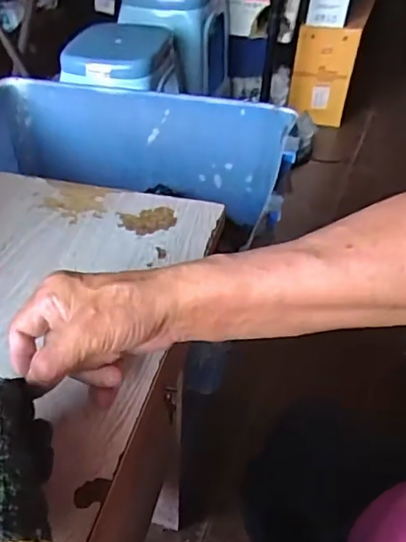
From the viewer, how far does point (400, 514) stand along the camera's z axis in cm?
36.3

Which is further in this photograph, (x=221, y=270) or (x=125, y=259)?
(x=125, y=259)

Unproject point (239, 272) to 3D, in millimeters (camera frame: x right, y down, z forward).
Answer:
(22, 3, 363)

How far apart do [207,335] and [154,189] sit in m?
0.641

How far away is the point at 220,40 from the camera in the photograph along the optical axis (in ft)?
6.660

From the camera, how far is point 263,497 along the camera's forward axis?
0.969 metres

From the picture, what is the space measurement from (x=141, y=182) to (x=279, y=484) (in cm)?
61.2

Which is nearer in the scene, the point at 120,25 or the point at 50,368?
the point at 50,368

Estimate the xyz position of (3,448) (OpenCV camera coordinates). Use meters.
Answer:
(-0.106, 0.093, 0.260)

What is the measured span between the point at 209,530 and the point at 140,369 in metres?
0.772

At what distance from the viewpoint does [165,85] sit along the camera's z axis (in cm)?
173.1

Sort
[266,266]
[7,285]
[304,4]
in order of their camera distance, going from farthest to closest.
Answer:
[304,4] → [7,285] → [266,266]

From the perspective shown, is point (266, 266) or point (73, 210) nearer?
point (266, 266)

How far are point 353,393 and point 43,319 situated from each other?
1.099m

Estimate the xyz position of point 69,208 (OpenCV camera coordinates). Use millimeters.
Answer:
(-145, -65, 575)

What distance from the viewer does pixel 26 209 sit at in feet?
1.887

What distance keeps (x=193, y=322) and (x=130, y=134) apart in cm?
65.3

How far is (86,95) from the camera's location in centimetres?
92.2

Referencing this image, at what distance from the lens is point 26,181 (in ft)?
2.001

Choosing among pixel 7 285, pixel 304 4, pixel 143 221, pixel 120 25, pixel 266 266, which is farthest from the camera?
pixel 304 4

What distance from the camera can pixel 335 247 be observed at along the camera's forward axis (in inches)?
14.44

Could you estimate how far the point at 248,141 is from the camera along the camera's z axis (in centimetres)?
90.6

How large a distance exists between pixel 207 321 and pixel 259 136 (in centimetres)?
57.9
